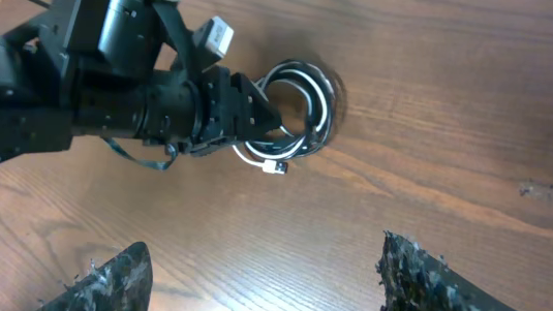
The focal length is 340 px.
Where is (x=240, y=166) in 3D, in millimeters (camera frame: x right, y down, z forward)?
(-46, 14, 417)

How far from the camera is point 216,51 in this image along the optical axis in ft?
1.05

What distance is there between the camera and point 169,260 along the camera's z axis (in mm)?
415

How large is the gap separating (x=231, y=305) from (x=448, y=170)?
0.884 ft

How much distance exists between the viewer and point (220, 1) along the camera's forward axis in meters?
0.51

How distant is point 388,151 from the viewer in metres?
0.36

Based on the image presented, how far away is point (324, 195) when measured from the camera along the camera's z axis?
37.3 centimetres

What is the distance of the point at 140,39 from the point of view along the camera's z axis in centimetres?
21.5

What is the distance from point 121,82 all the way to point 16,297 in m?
0.47

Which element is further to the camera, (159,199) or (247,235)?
(159,199)

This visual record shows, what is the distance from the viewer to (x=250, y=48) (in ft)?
1.52

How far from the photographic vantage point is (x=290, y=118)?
41.2 cm

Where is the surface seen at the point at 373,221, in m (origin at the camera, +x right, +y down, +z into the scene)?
(0.098, 0.067, 0.348)

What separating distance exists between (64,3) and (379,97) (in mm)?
309

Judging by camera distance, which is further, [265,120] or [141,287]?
[265,120]

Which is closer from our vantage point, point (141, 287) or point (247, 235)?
point (141, 287)

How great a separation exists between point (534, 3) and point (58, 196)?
2.197 feet

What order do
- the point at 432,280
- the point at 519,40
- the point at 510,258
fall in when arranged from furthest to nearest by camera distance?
1. the point at 519,40
2. the point at 510,258
3. the point at 432,280

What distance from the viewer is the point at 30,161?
0.56 meters

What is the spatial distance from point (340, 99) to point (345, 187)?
10.4 cm

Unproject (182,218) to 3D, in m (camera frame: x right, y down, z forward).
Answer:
(-0.121, 0.081, 0.425)

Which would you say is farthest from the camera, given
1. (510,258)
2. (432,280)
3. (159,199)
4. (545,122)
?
(159,199)

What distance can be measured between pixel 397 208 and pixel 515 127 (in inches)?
5.24
